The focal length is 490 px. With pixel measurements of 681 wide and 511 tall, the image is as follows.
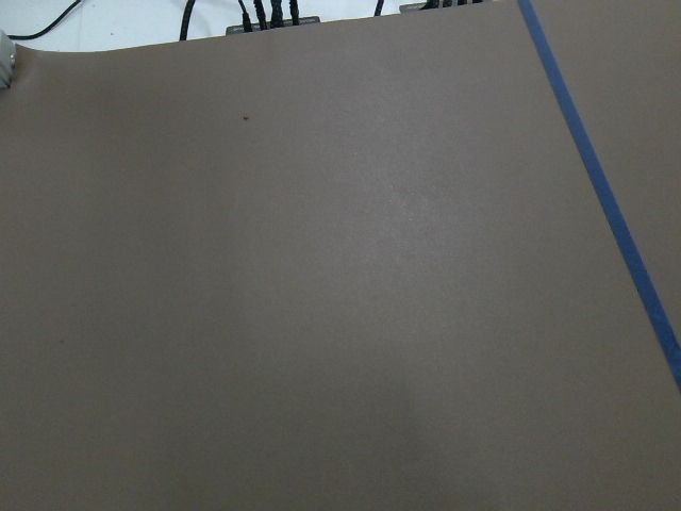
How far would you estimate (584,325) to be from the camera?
27.0 centimetres

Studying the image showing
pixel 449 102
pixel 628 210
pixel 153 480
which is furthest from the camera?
pixel 449 102

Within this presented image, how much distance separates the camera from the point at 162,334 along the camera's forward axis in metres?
0.27

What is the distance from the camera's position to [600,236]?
29.2 centimetres

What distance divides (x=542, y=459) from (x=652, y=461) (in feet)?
0.18

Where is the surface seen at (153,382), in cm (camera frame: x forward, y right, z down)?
(25.9, -9.9, 6.8)

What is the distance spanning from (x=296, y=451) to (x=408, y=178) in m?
0.17

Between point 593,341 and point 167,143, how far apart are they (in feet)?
0.93

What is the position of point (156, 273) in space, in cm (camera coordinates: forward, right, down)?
(28.6, -10.8, 1.1)

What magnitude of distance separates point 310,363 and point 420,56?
23.2 cm

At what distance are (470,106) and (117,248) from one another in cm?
24.5

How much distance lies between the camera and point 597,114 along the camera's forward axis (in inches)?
13.00

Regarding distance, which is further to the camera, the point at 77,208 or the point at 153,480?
the point at 77,208

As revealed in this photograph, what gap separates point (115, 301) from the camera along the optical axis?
0.916ft

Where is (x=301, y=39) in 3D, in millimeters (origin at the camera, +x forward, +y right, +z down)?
(363, -30, -158)

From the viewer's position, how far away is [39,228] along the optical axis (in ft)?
0.98

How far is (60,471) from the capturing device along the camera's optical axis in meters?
0.24

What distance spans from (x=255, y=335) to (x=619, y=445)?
0.19 metres

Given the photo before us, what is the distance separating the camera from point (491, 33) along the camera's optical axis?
1.190 feet

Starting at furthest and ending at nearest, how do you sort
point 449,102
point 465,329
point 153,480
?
point 449,102
point 465,329
point 153,480

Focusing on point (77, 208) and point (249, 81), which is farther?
point (249, 81)

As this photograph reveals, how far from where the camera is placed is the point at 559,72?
13.62 inches

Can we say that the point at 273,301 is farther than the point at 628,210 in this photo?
No
